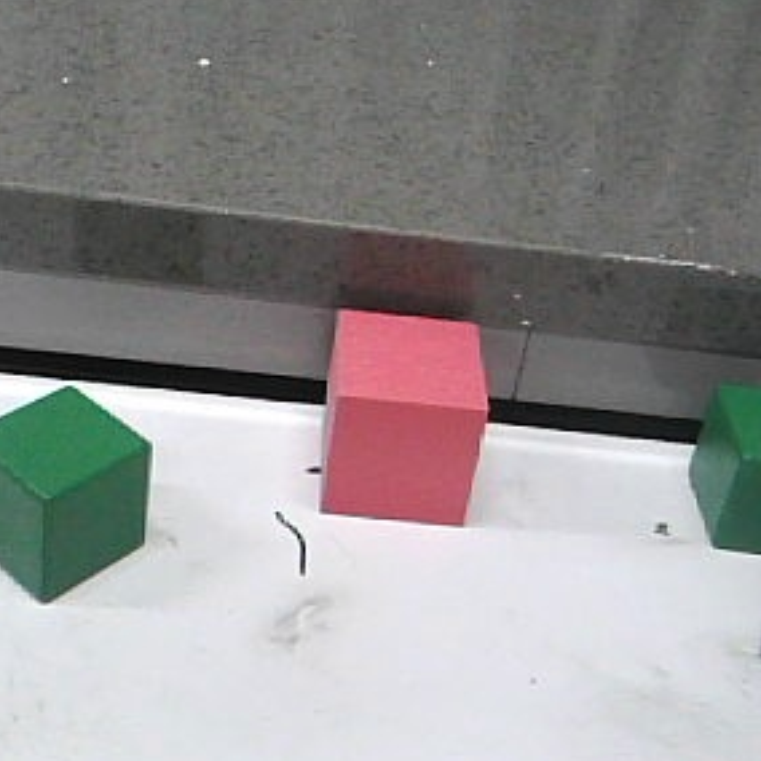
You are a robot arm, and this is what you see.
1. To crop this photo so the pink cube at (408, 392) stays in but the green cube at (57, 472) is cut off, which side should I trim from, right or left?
left
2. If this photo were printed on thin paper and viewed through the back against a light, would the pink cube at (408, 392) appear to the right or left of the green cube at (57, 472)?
left
